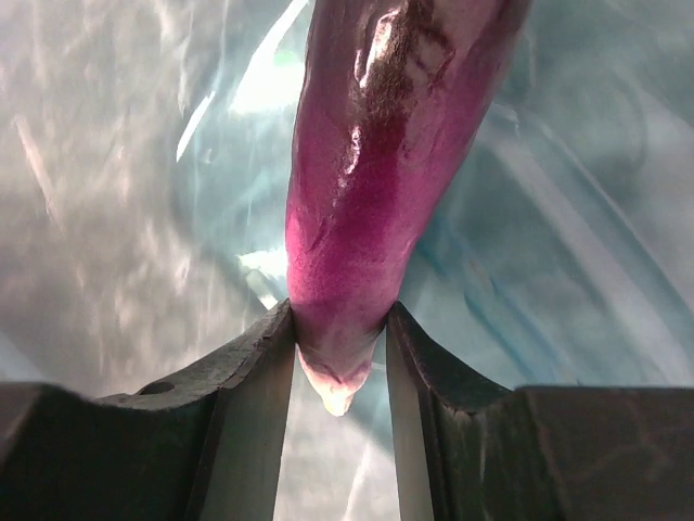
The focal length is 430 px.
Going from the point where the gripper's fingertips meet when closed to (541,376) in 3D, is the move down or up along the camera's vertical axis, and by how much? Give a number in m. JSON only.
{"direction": "down", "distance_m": 0.030}

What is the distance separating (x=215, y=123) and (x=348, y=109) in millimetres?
101

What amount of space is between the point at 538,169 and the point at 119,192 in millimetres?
178

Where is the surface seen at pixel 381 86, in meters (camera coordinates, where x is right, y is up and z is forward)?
(0.005, 0.033, 0.082)

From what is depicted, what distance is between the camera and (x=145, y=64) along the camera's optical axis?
0.550ft

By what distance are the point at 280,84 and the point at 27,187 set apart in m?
0.15

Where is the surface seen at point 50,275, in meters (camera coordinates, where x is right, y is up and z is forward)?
(-0.164, -0.009, 0.227)

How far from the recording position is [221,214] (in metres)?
0.18

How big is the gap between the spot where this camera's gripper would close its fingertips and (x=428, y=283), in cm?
4.2

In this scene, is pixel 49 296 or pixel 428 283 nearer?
pixel 428 283

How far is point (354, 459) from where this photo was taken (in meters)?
0.22

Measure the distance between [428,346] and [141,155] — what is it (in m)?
0.15

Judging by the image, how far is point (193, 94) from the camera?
167 millimetres

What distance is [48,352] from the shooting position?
252 millimetres

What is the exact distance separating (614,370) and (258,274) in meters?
0.15

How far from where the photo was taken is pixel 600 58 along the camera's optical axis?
12.8 centimetres

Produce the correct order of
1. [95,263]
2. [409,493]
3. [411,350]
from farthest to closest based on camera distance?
[95,263] → [411,350] → [409,493]

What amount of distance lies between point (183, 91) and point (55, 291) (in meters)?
0.14

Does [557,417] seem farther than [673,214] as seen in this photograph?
No

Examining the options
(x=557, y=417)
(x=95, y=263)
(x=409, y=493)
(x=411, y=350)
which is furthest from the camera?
(x=95, y=263)

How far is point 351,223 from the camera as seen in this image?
10.2 centimetres

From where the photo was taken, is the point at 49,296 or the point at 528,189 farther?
the point at 49,296

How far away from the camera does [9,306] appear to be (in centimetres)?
24.6

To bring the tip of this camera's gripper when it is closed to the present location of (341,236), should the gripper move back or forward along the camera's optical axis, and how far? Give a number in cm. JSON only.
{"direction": "back", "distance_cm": 4.4}

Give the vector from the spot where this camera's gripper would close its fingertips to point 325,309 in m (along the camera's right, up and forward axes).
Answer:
(-0.003, 0.004, -0.027)

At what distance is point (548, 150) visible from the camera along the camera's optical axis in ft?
0.46

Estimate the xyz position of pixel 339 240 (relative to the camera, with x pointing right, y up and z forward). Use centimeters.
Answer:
(-0.4, 0.4, 10.6)
